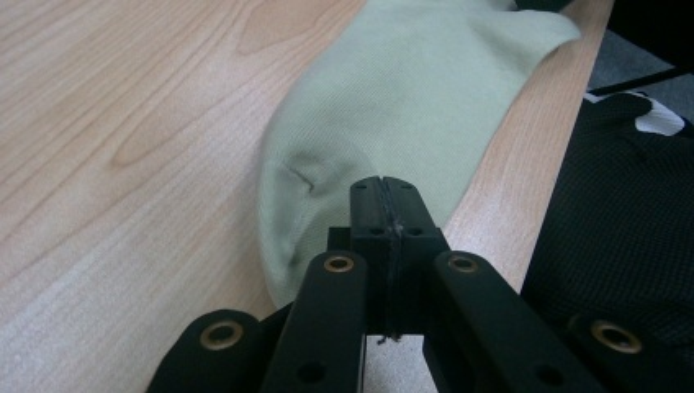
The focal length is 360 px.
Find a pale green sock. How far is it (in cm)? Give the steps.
Pixel: (392, 110)
Edge pixels: (303, 76), (463, 190)
Size in pixels = sqrt((463 - 303)^2 + (190 - 76)^2) = 196 px
True size ≈ 7.0 cm
Distance from the camera = focal length * true size / size in pixels = 360 * 7.0 / 196 = 12.9 cm
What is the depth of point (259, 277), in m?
0.097
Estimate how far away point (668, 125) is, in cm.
19.9
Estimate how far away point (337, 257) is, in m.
0.069
